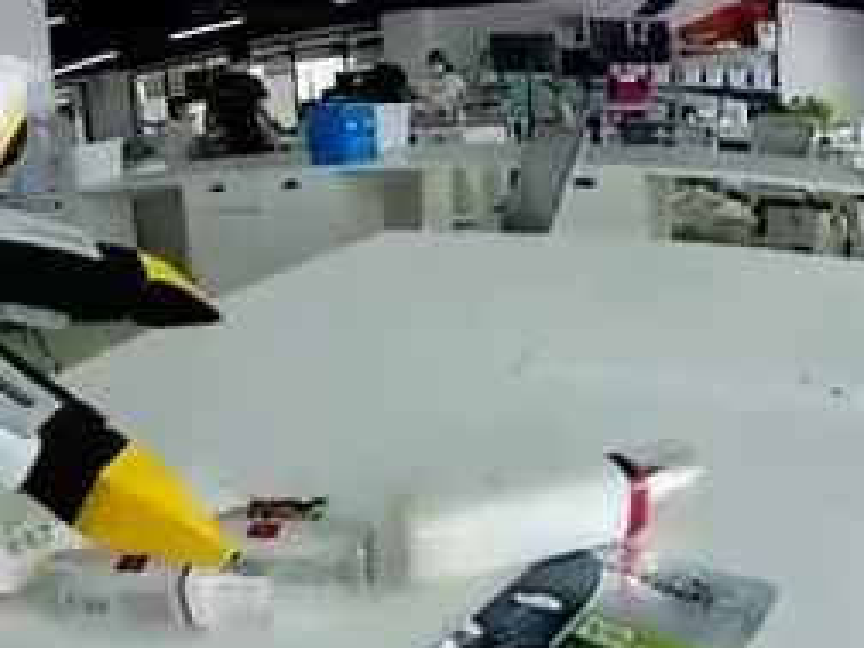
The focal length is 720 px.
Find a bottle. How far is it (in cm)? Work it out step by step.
Position in the image: (533, 516)
Edge pixels: (529, 474), (547, 558)
Span in pixels = sqrt((547 - 529)**2 + (558 - 474)**2) = 86 px
Actual span ~ 4.3 cm
Depth = focal length * actual span / span in pixels = 720 * 4.3 / 86 = 36.0 cm
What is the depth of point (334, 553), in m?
0.336
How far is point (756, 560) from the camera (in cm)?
32.3
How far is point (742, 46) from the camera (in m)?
4.747
